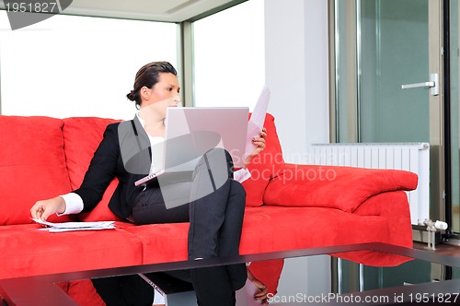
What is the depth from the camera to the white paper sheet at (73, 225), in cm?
193.3
